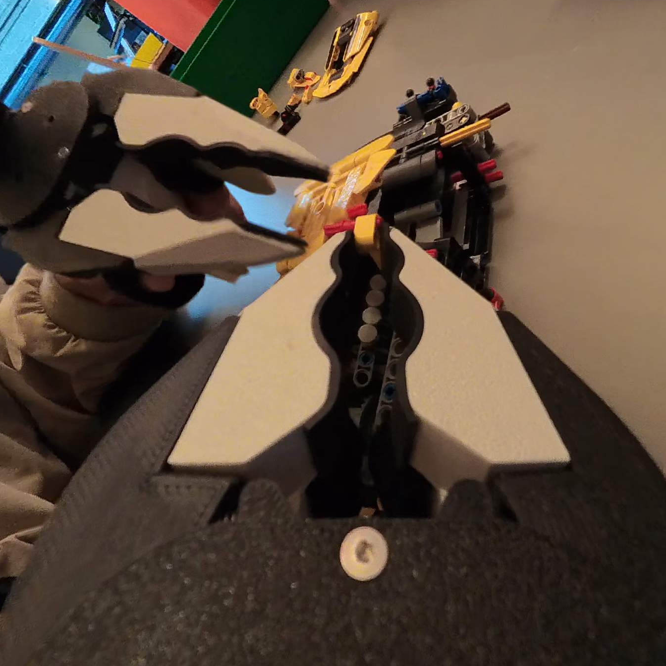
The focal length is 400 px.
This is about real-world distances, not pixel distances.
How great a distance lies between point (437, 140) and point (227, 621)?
0.18m

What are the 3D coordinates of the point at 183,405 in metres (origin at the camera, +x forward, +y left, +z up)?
(0.079, 0.026, -0.012)

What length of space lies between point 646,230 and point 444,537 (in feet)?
0.47

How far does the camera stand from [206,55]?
1.671 ft

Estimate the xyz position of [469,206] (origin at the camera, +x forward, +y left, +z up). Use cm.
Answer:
(17.5, -6.5, 6.1)

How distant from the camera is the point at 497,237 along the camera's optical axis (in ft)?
0.59

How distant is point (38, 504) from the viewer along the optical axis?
30.8 cm

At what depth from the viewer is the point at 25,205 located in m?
0.17

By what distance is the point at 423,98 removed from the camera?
0.22 m

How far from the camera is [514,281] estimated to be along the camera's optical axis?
0.546ft

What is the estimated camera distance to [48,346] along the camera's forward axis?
327 millimetres

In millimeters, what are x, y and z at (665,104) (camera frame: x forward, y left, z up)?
(140, -139, 95)

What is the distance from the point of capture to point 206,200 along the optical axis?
0.702 feet

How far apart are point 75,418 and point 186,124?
1.029 ft

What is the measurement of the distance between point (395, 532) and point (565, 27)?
27.4 centimetres

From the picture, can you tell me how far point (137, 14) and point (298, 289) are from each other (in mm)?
1129

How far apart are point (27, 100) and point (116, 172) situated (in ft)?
0.17

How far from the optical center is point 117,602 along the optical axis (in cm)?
5.3
